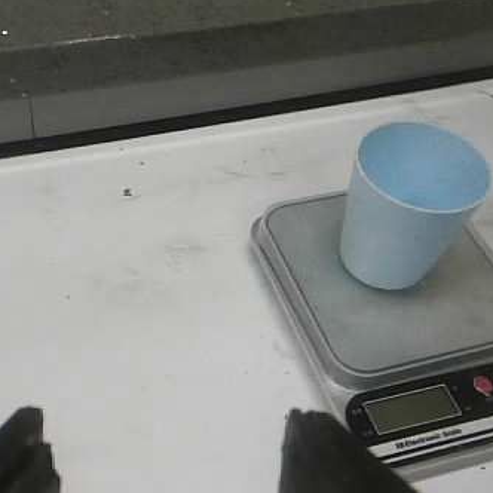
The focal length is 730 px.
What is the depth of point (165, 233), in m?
0.528
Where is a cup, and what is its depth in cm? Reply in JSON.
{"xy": [419, 181], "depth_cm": 44.8}
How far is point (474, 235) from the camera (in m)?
0.496
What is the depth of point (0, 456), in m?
0.100
